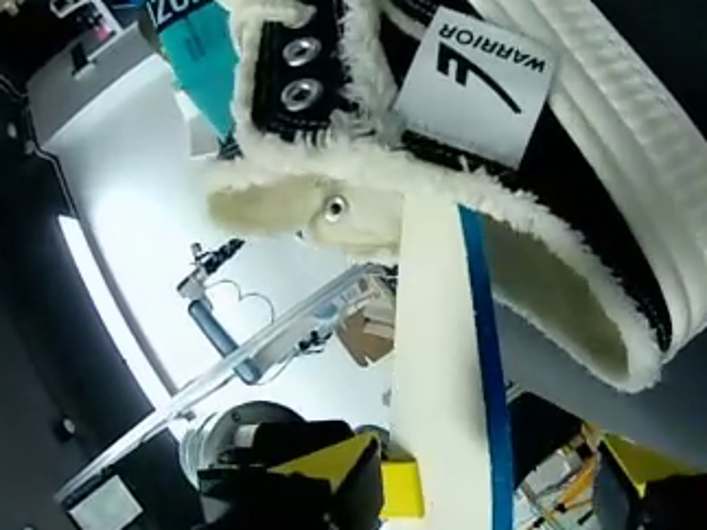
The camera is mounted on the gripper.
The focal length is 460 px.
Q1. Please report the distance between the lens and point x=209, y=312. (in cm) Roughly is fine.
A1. Approx. 178cm.

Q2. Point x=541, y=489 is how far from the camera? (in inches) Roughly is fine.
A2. Approx. 109in.

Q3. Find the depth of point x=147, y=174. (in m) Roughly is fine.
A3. Approx. 3.14m.

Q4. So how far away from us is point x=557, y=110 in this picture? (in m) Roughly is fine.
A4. Approx. 0.11m.

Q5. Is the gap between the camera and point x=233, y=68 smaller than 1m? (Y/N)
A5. Y.

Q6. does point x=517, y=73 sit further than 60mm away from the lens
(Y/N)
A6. Y.

